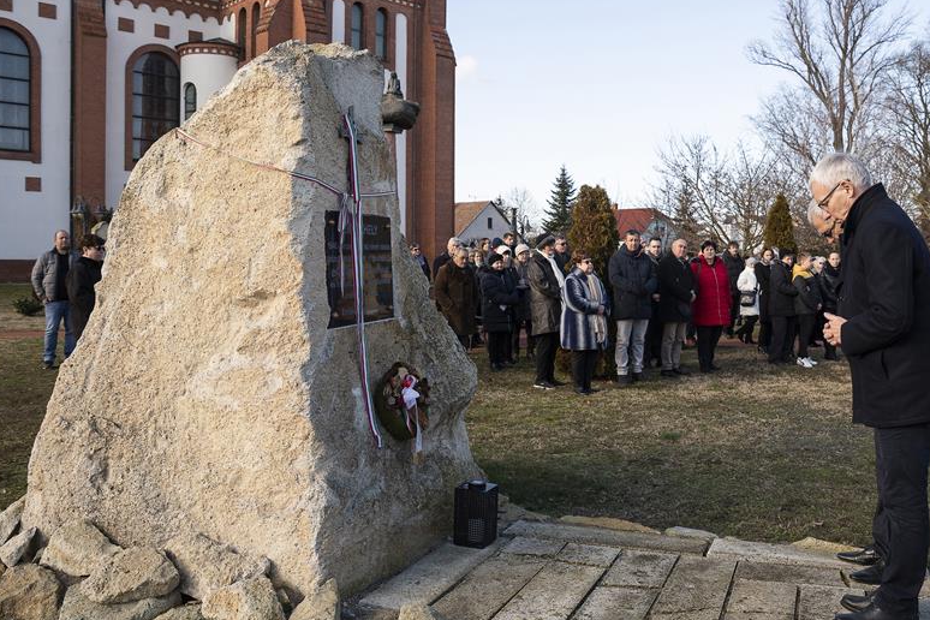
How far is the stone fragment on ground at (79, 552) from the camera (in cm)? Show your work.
Endpoints: (95, 526), (55, 570)
Physical size ≈ 28.1 cm
Size in pixels = √((95 - 55)² + (570 - 526)²) = 59 px
Focal length ≈ 900 px
Depth = focal length · physical size / size in pixels = 900 · 28.1 / 59 = 428.6 cm
